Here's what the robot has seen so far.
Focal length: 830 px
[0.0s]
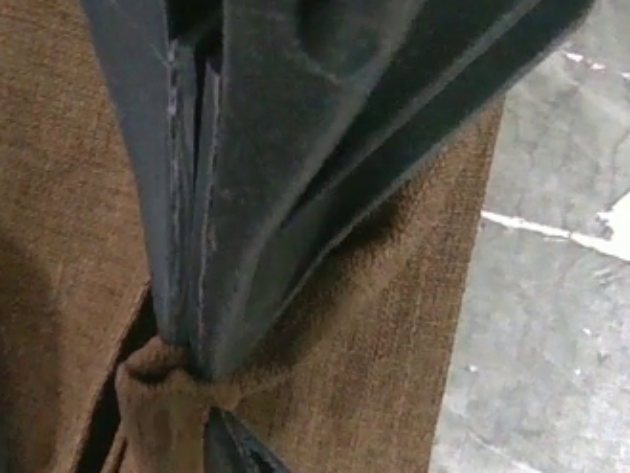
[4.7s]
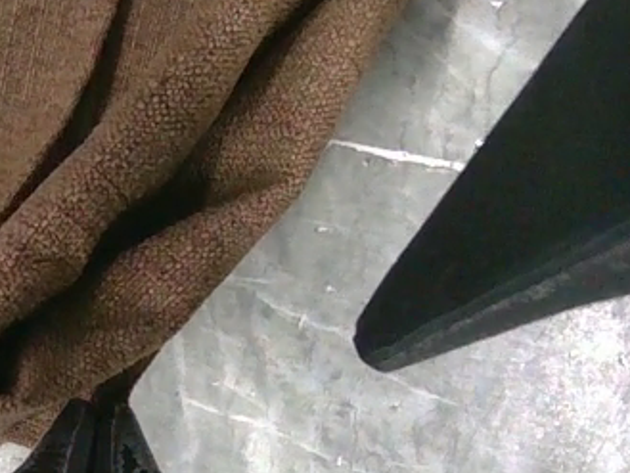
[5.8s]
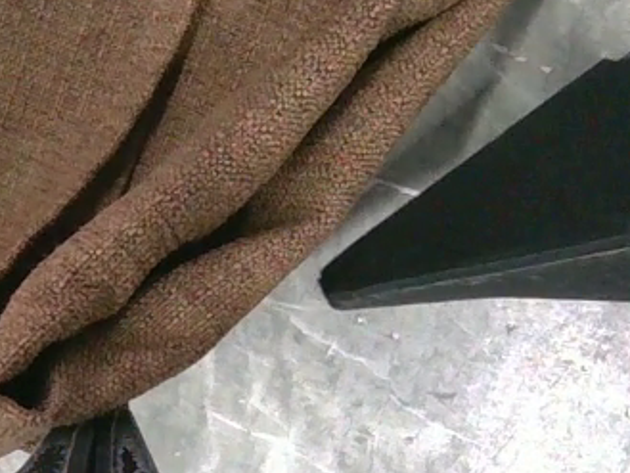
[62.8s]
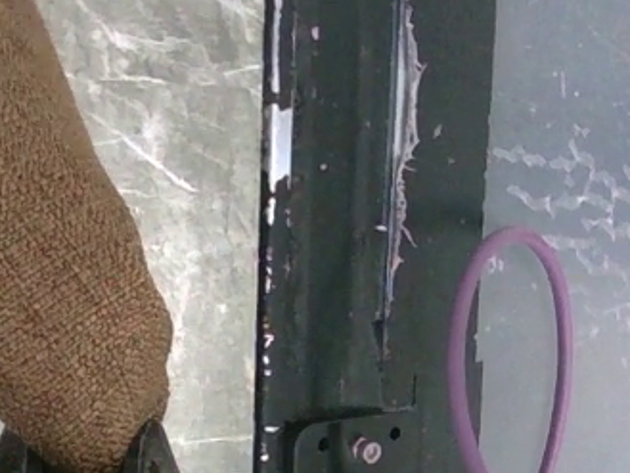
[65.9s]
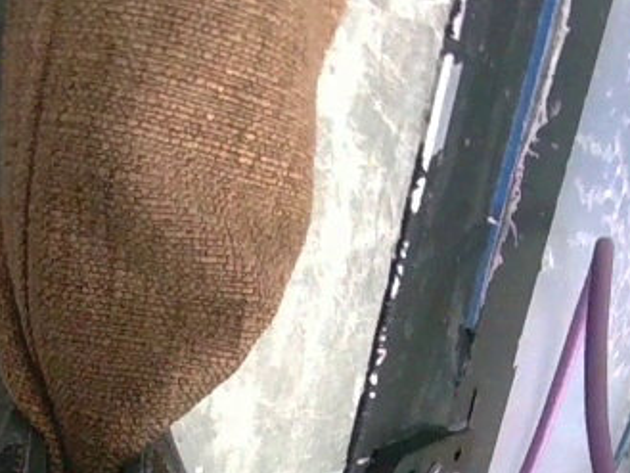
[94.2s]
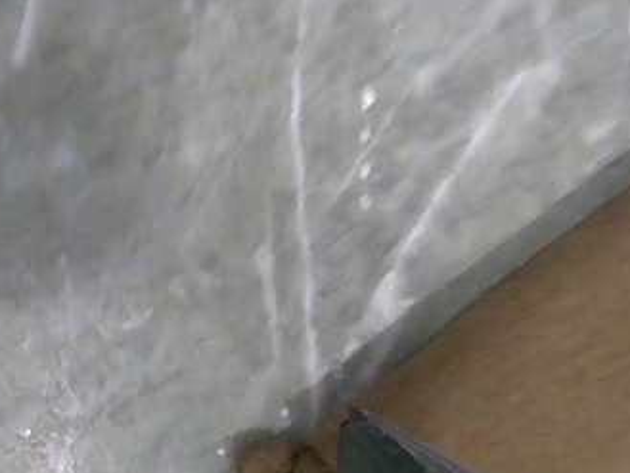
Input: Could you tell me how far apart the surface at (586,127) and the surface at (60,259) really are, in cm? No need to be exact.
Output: Between the surface at (586,127) and the surface at (60,259), the distance is 18 cm.
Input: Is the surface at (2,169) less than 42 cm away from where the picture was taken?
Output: Yes.
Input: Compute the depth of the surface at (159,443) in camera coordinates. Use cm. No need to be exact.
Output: The surface at (159,443) has a depth from the camera of 23 cm.
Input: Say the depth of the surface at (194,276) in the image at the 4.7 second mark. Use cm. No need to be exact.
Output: The z-distance from the camera to the surface at (194,276) in the image at the 4.7 second mark is 14 cm.
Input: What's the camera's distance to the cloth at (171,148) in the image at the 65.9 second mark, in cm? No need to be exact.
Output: As far as I can tell, the cloth at (171,148) in the image at the 65.9 second mark is 11 cm from the camera.
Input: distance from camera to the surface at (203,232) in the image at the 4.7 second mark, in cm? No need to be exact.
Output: The distance from the camera to the surface at (203,232) in the image at the 4.7 second mark is 15 cm.
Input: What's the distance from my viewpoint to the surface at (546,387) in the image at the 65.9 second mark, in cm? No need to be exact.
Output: Along the camera's viewing axis, the surface at (546,387) in the image at the 65.9 second mark is 44 cm out.
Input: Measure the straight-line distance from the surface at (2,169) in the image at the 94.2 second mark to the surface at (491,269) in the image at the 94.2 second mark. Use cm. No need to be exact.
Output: The surface at (2,169) in the image at the 94.2 second mark and the surface at (491,269) in the image at the 94.2 second mark are 16 cm apart.
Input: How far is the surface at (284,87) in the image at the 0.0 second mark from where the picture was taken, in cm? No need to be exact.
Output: Seen from the camera, the surface at (284,87) in the image at the 0.0 second mark lies at a depth of 8 cm.
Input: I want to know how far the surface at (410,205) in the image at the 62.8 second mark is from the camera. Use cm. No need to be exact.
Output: The distance between the camera and the surface at (410,205) in the image at the 62.8 second mark comes out to 39 cm.
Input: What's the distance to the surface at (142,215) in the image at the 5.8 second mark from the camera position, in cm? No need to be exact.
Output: From where the picture was taken, the surface at (142,215) in the image at the 5.8 second mark is about 13 cm away.
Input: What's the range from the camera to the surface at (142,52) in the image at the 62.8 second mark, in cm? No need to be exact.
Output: The distance between the lens and the surface at (142,52) in the image at the 62.8 second mark is 31 cm.
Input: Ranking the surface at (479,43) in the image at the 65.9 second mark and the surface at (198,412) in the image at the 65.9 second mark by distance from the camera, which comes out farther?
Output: Measured from the camera, the farther of the surface at (479,43) in the image at the 65.9 second mark and the surface at (198,412) in the image at the 65.9 second mark is the surface at (479,43) in the image at the 65.9 second mark.
